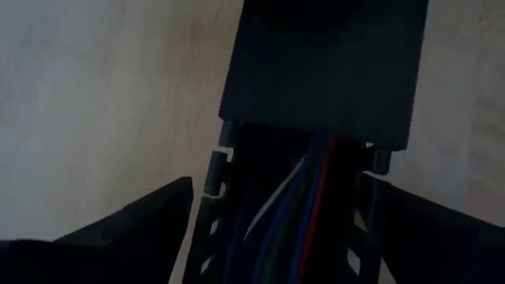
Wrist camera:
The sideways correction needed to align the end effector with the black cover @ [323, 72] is 1.2 centimetres to the right.
